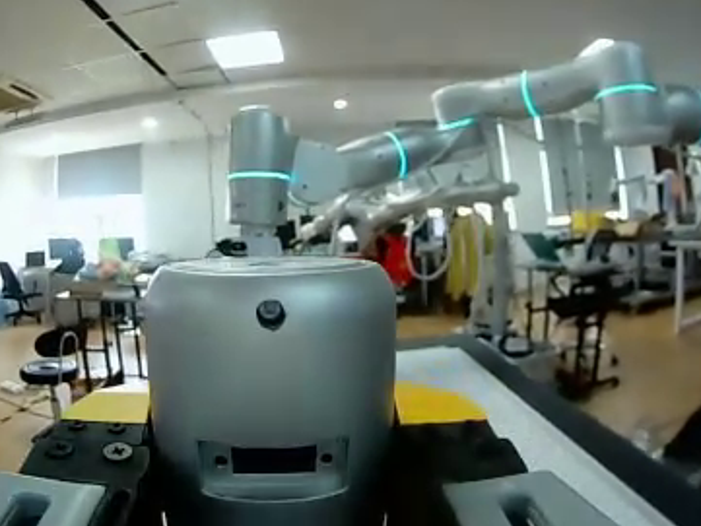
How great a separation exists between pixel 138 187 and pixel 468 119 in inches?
196.12

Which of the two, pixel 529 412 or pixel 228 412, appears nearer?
pixel 228 412

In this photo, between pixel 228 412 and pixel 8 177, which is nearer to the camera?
pixel 228 412

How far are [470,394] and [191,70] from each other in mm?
3812

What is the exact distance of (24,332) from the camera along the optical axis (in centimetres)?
355.5

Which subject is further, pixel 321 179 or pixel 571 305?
pixel 571 305

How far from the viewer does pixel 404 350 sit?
863 millimetres

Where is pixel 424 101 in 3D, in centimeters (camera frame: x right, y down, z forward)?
(94.2, -190.5, 465.7)

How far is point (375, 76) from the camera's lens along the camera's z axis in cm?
385.5

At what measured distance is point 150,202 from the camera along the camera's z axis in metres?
4.801

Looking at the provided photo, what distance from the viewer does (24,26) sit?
1.826 m

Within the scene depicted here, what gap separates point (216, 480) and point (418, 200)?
169.3 centimetres

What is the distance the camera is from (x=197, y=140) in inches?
190.33

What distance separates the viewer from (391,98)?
4.414m

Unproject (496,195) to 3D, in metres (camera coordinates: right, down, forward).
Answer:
(0.806, -0.347, 2.138)

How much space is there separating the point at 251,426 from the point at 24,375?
204.2 cm

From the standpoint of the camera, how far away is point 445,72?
153.10 inches
